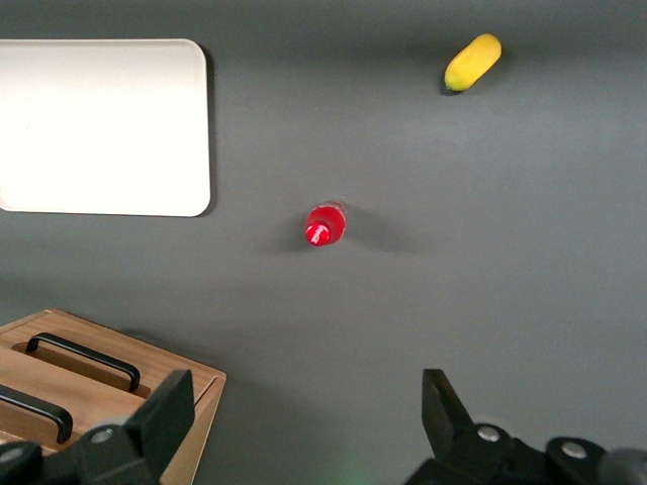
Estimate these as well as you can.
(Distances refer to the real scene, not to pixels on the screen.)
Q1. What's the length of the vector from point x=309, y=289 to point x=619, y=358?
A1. approximately 50.9 centimetres

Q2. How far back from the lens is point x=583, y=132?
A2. approximately 56.3 centimetres

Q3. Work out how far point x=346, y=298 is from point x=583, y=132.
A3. approximately 43.2 centimetres

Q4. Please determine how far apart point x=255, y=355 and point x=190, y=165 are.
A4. approximately 33.3 centimetres

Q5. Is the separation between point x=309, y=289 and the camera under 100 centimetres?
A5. yes

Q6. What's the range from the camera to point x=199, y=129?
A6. approximately 60.3 centimetres

